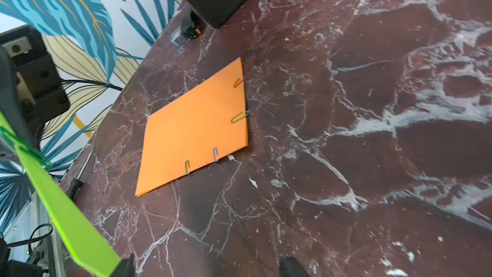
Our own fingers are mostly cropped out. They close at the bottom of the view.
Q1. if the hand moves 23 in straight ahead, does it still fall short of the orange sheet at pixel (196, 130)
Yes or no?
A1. no

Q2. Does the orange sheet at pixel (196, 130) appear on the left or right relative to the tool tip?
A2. left

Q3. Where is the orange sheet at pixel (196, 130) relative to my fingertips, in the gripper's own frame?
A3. 0.6 in left, 5.0 in down, 11.9 in forward

